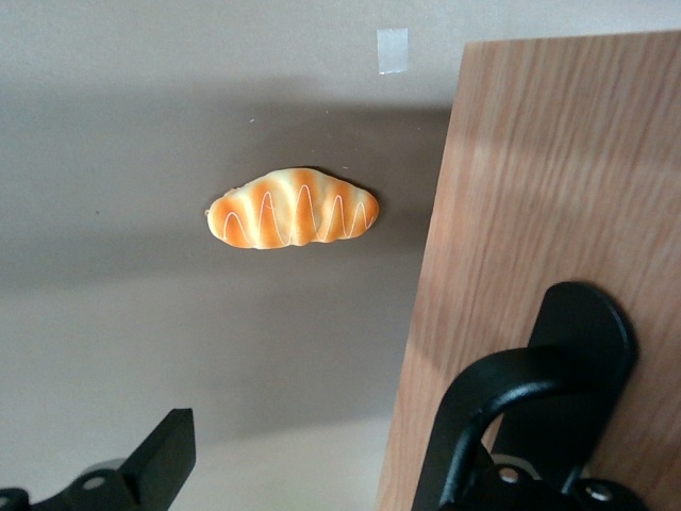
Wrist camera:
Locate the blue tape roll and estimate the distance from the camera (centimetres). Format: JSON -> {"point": null, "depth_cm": null}
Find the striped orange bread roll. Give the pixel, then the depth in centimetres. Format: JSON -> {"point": [293, 210], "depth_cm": 31}
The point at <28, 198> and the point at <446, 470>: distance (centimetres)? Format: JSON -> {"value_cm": 33}
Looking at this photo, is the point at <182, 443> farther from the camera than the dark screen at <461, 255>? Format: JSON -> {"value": null}
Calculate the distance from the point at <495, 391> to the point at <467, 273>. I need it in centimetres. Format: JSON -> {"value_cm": 6}
